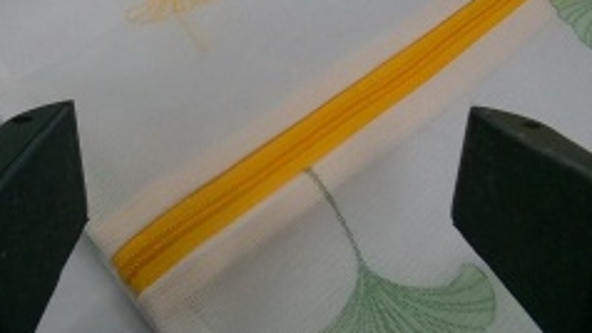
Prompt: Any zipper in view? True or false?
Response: true

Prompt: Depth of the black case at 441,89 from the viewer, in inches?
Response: not found

